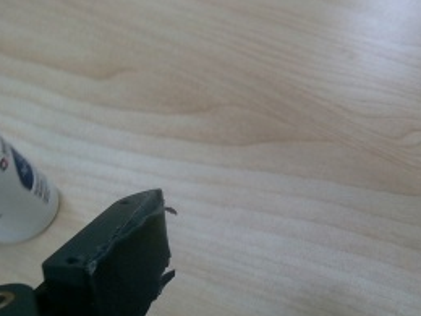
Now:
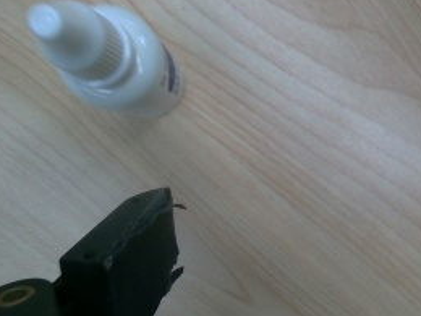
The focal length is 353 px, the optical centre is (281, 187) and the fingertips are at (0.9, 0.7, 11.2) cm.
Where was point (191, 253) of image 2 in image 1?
out of view
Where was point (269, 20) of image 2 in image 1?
[134, 124]
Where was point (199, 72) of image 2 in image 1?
[75, 183]
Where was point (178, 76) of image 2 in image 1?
[43, 183]
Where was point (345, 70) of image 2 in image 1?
[219, 139]
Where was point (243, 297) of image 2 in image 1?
out of view
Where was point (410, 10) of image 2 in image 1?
[256, 82]
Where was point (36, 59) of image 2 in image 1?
out of view
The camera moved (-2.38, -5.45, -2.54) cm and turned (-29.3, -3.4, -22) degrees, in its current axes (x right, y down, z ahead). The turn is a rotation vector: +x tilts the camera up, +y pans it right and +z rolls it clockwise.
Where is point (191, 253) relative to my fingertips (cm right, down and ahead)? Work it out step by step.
Same point in image 1: out of view, so can't triangulate
Depth by eye ~ 16.3 cm
Right of the camera = (x - centre x) * depth / focal length = (191 - 281) * 16.3 / 353 = -4.2 cm
Down from the camera = (y - centre y) * depth / focal length = (253 - 187) * 16.3 / 353 = 3.0 cm
Offset = (right, down, depth) - fingertips = (-4.2, 3.0, 16.3) - (0.9, 0.7, 11.2) = (-5.1, 2.3, 5.1) cm
Between the fingers? no
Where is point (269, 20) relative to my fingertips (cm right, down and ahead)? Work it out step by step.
Same point in image 1: (134, 124)
Lens distortion: small
Corrected for the turn = (134, 124) rotated by (29.3, 3.4, 22) degrees = (201, -164)
Disparity in y = -164 - 20 = -184 px
Pixels from centre = -164 - 187 = -351 px
Depth = (focal length * move down - pixels from centre * move ahead) / disparity = (353 * (-5.45) - (-351) * (-2.54)) / (-184) = (-1923.85 - 891.54) / (-184) = -2815.39 / (-184) = 15.3 cm
Right of the camera = (x - centre x) * depth / focal length = (269 - 281) * 15.3 / 353 = -0.5 cm
Down from the camera = (y - centre y) * depth / focal length = (20 - 187) * 15.3 / 353 = -7.2 cm
Offset = (right, down, depth) - fingertips = (-0.5, -7.2, 15.3) - (0.9, 0.7, 11.2) = (-1.4, -7.9, 4.1) cm
Between the fingers? no
